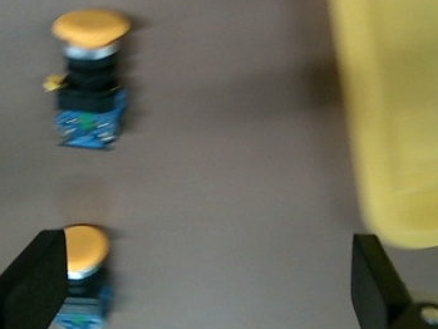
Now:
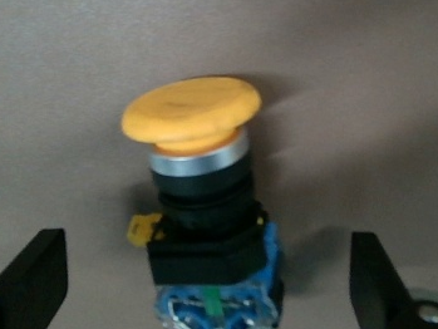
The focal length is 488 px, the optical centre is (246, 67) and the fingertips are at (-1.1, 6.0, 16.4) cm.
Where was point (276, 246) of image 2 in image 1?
[123, 102]
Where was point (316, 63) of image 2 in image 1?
[162, 14]
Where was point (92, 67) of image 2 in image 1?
out of view
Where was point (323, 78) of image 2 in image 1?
[166, 22]
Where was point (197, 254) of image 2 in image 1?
[82, 96]
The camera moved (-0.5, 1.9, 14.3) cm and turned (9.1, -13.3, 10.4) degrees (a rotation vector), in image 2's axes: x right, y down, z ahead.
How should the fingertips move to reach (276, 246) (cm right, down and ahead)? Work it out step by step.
Match in image 1: (123, 102)
Lens distortion: small
With the camera's turn undone = (123, 102) rotated by (-9.1, 13.3, -10.4) degrees = (252, 191)
Disparity in y = 191 − 246 = -55 px
Pixels from centre = 191 − 67 = 124 px
Depth = (focal length × move down − pixels from centre × move ahead) / disparity = (488 × 1.9 − 124 × 14.3) / (-55) = (927.2 − 1773.2) / (-55) = -846 / (-55) = 15.4 cm
Right of the camera = (x − centre x) × depth / focal length = (276 − 246) × 15.4 / 488 = 0.9 cm
Down from the camera = (y − centre y) × depth / focal length = (246 − 67) × 15.4 / 488 = 5.6 cm
From the fingertips = (right, down, depth) − fingertips = (0.9, 5.6, 15.4) − (-1.1, 6.0, 16.4) = (2.0, -0.4, -1.0) cm
Would closing now pinch that exact spot? maybe
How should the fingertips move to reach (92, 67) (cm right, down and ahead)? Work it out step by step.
Match in image 1: out of view, so can't triangulate
Estimated depth ≈ 15.9 cm
Right of the camera = (x − centre x) × depth / focal length = (92 − 246) × 15.9 / 488 = -5.0 cm
Down from the camera = (y − centre y) × depth / focal length = (67 − 67) × 15.9 / 488 = 0.0 cm
From the fingertips = (right, down, depth) − fingertips = (-5.0, 0.0, 15.9) − (-1.1, 6.0, 16.4) = (-3.9, -6.0, -0.5) cm
Would closing now pinch that exact spot? no
